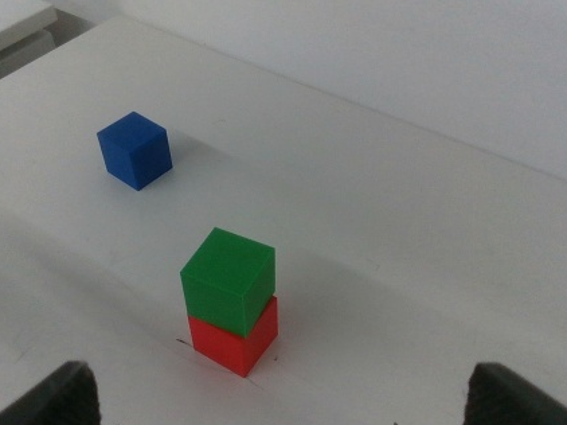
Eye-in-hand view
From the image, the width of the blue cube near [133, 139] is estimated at 0.072 m.
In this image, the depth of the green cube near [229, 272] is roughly 0.418 m.
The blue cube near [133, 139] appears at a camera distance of 0.595 m.
